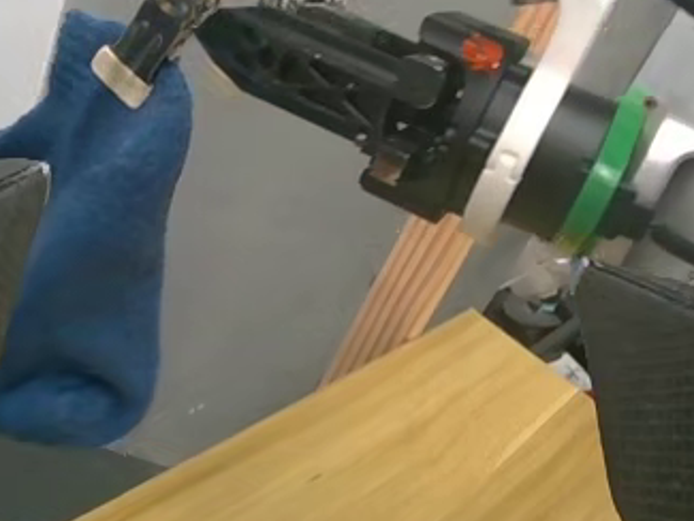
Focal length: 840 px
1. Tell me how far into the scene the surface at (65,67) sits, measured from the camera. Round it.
about 0.23 m
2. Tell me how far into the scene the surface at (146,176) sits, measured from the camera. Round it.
about 0.24 m
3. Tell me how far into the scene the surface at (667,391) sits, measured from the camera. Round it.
about 0.09 m
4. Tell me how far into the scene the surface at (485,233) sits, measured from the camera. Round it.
about 0.26 m
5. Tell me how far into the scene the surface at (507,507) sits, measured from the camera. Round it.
about 0.48 m
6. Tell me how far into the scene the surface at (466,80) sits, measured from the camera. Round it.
about 0.25 m
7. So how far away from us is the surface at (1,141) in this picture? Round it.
about 0.25 m
